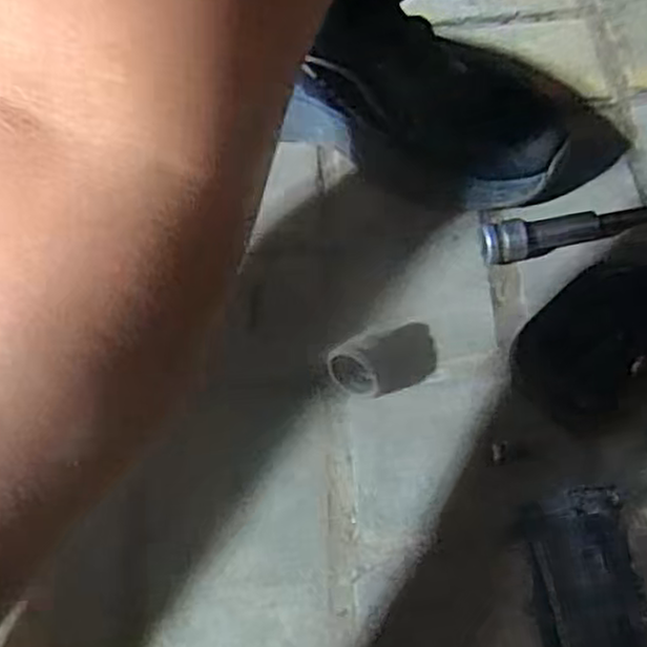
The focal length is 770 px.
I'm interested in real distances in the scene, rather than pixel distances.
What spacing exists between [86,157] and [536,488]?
0.849 ft

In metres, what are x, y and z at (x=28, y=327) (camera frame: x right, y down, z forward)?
(-0.068, 0.002, 0.191)

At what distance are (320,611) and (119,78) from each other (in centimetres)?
25.4

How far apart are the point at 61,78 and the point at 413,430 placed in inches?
10.21

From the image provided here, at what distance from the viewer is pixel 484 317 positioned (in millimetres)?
437

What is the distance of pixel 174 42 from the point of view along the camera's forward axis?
182 millimetres

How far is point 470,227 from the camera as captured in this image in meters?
0.476

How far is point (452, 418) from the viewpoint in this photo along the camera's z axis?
0.403m

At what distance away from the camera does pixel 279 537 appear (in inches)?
14.92

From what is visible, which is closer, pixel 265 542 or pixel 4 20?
pixel 4 20

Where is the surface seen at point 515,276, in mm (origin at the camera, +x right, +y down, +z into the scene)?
(114, -26, 451)

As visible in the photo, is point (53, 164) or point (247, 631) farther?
point (247, 631)

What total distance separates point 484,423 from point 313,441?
3.56 inches

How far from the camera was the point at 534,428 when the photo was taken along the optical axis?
0.385m

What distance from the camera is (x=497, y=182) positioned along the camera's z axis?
0.463 metres

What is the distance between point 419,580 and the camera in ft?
1.151

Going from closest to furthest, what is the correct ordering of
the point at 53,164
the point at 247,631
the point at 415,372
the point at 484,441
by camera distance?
the point at 53,164
the point at 247,631
the point at 484,441
the point at 415,372

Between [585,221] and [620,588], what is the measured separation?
1.085 ft

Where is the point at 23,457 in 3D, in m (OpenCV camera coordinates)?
(-0.070, 0.033, 0.190)

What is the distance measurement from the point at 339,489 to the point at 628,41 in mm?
395

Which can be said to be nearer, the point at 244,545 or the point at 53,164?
the point at 53,164

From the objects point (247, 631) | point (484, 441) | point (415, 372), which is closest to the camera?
point (247, 631)

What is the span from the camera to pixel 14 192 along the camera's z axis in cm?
19.9
